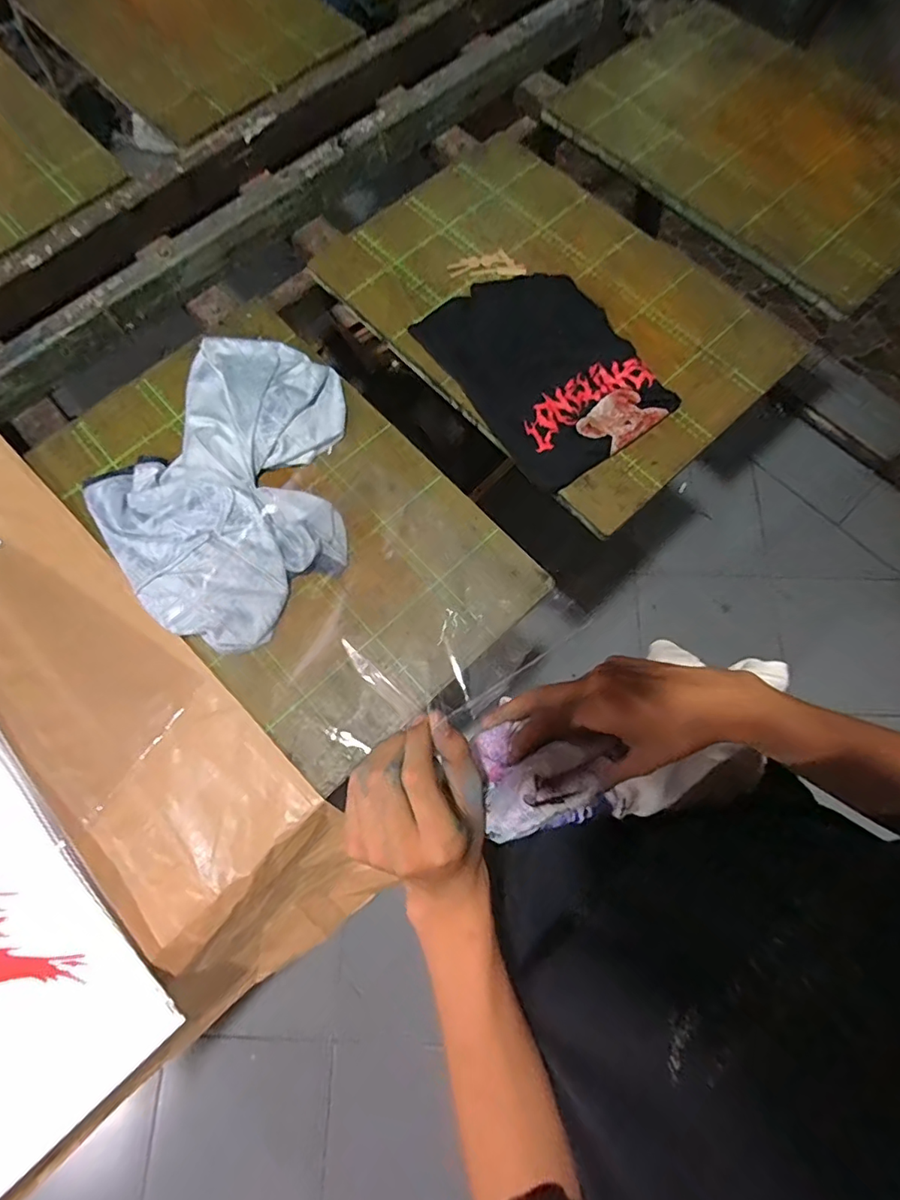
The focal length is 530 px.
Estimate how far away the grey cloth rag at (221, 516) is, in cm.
65.2
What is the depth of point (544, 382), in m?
0.70
